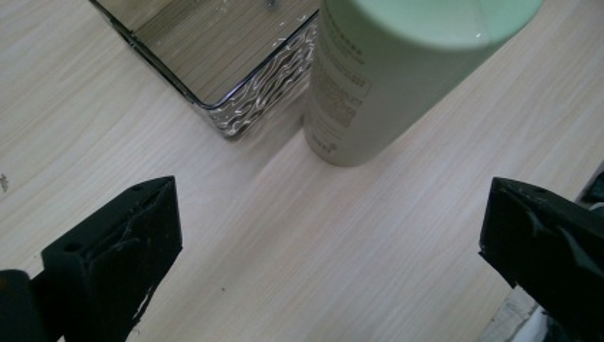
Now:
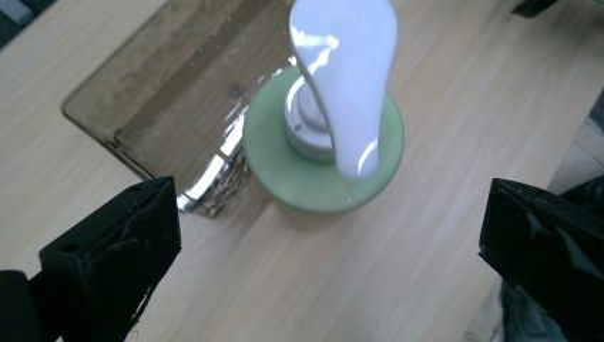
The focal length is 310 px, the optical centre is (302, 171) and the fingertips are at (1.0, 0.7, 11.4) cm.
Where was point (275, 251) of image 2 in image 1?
[301, 184]
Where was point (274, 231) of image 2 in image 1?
[302, 161]
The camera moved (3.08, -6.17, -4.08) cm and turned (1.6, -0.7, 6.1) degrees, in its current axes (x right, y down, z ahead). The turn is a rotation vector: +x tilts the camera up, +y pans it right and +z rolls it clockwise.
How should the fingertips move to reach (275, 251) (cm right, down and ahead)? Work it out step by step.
In image 1: (301, 184)
Lens distortion: small
With the camera's turn undone = (301, 184) rotated by (-1.6, 0.7, -6.1) degrees = (307, 193)
Shift in y = 193 - 251 = -58 px
Pixels from centre = 193 - 171 = 22 px
Depth = (focal length * move down - pixels from centre * move ahead) / shift = (310 * (-6.17) - 22 * (-4.08)) / (-58) = (-1912.7 - (-89.76)) / (-58) = -1822.94 / (-58) = 31.4 cm
Right of the camera = (x - centre x) * depth / focal length = (275 - 302) * 31.4 / 310 = -2.7 cm
Down from the camera = (y - centre y) * depth / focal length = (251 - 171) * 31.4 / 310 = 8.1 cm
From the fingertips = (right, down, depth) - fingertips = (-2.7, 8.1, 31.4) - (1.0, 0.7, 11.4) = (-3.7, 7.4, 20.0) cm
Between the fingers? no
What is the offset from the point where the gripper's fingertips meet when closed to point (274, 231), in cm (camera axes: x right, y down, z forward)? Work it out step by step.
In image 1: (302, 161)
Lens distortion: small
With the camera's turn undone = (302, 161) rotated by (-1.6, 0.7, -6.1) degrees = (305, 169)
Shift in y = 169 - 231 = -62 px
Pixels from centre = 169 - 171 = -2 px
Depth = (focal length * move down - pixels from centre * move ahead) / shift = (310 * (-6.17) - (-2) * (-4.08)) / (-62) = (-1912.7 - 8.16) / (-62) = -1920.86 / (-62) = 31.0 cm
Right of the camera = (x - centre x) * depth / focal length = (274 - 302) * 31.0 / 310 = -2.8 cm
Down from the camera = (y - centre y) * depth / focal length = (231 - 171) * 31.0 / 310 = 6.0 cm
From the fingertips = (right, down, depth) - fingertips = (-2.8, 6.0, 31.0) - (1.0, 0.7, 11.4) = (-3.8, 5.3, 19.6) cm
Between the fingers? no
